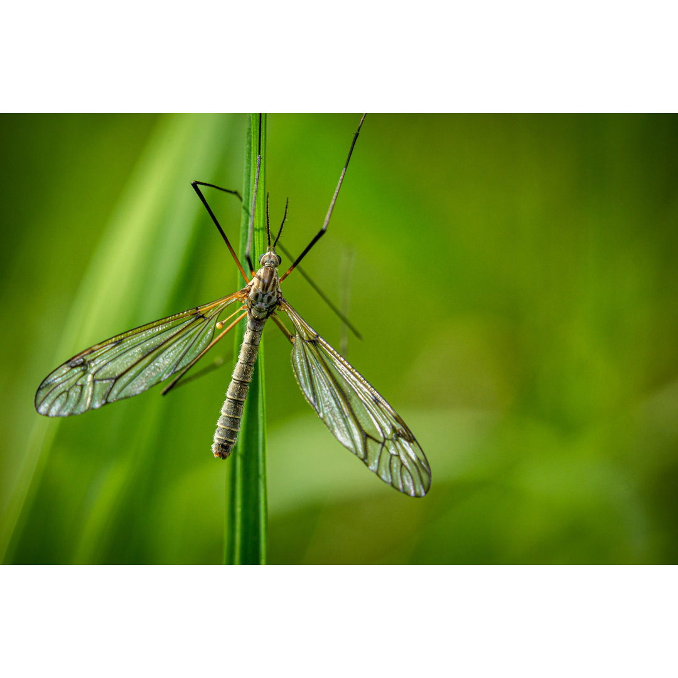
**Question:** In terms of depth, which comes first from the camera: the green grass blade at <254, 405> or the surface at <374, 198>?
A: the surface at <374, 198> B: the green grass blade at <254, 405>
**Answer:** B

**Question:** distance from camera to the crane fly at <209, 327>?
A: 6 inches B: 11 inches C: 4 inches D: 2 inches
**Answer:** D

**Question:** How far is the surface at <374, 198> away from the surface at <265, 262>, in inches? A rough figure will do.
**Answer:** 1 inch

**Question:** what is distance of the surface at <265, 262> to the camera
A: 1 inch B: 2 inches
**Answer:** B

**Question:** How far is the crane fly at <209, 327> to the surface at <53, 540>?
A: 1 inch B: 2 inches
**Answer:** A

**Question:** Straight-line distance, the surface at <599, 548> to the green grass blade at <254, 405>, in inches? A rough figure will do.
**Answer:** 2 inches

